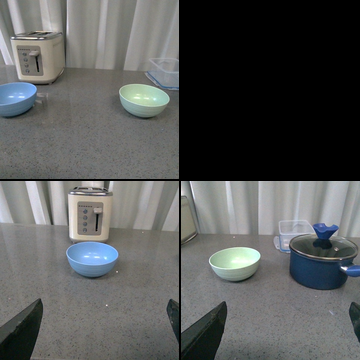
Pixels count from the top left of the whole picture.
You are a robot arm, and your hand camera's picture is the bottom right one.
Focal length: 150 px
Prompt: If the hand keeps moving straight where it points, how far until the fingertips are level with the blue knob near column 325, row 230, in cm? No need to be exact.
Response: Roughly 27 centimetres ahead of the tips.

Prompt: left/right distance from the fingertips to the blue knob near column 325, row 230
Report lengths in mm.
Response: Roughly 110 millimetres to the right.

